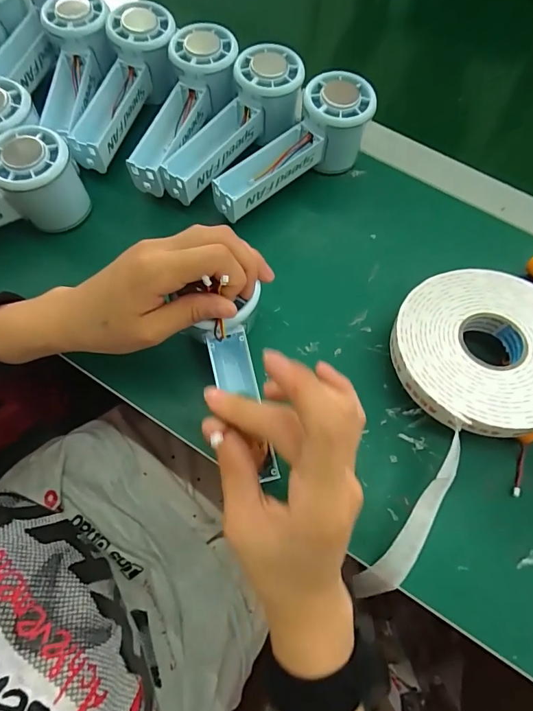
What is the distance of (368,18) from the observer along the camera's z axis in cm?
76.1

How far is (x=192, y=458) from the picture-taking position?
0.44 meters

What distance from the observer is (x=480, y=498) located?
0.890ft

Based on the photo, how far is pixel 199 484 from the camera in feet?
1.43

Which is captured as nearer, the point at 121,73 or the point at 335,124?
the point at 335,124

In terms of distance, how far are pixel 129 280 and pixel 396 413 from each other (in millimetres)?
199

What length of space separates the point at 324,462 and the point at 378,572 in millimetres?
136

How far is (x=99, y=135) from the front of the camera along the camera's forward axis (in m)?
0.31

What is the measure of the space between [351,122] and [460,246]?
6.35 inches

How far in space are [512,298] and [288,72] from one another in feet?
0.81

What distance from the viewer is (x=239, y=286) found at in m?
0.23

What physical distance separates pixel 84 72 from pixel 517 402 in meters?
0.43

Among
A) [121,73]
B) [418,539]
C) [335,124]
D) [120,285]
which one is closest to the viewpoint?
[120,285]

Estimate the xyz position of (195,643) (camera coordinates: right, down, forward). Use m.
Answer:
(-0.066, 0.267, 0.394)

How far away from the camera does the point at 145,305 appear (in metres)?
0.22

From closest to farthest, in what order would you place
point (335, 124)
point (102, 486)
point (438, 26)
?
point (335, 124)
point (102, 486)
point (438, 26)

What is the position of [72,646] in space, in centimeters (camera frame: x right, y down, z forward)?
(-9.8, 14.6, 21.4)

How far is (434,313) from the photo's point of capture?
278 millimetres

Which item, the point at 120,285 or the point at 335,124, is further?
the point at 335,124

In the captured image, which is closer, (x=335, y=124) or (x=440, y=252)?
(x=335, y=124)

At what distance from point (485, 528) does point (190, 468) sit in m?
0.28

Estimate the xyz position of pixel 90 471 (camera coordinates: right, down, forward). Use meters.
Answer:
(-0.171, 0.111, 0.401)

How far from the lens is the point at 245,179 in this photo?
1.080 feet
